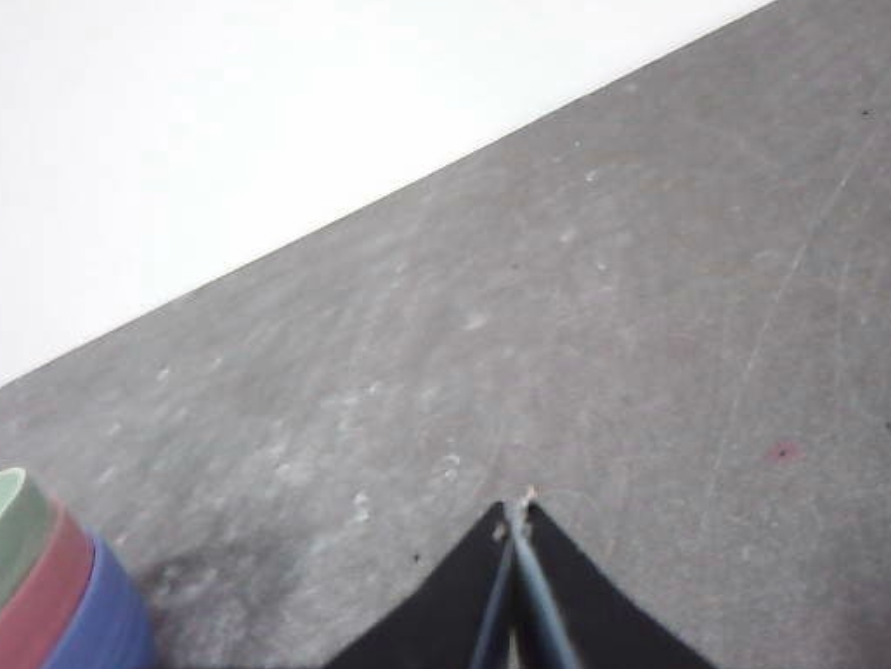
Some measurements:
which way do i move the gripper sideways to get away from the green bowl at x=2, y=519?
right
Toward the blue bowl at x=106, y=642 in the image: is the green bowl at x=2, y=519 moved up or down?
down
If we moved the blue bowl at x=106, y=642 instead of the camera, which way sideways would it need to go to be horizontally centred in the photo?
right
